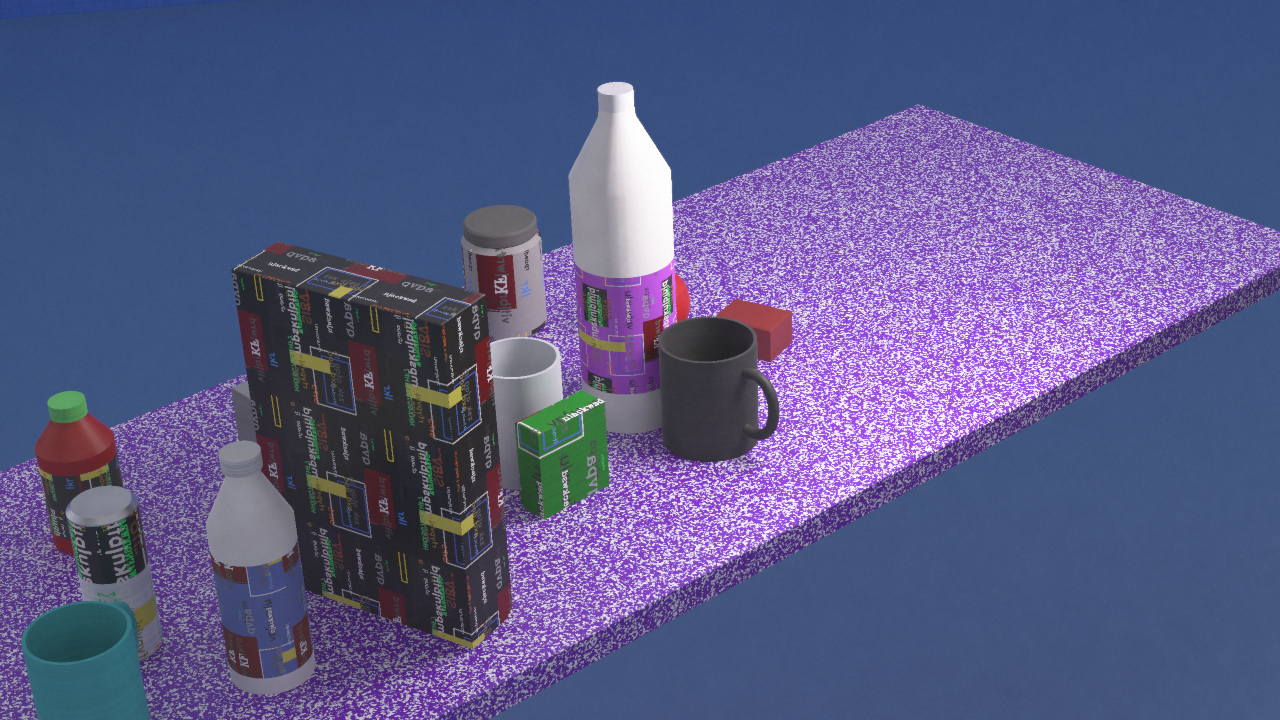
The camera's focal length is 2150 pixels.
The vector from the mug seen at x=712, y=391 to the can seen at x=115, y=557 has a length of 0.52 meters.
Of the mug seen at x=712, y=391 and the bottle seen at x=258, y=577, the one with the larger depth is the mug.
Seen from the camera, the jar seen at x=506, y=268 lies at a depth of 2.04 meters.
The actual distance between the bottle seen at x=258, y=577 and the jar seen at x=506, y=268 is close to 0.56 meters.
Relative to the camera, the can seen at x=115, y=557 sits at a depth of 1.60 meters.
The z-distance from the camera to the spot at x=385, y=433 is 1.59 meters.
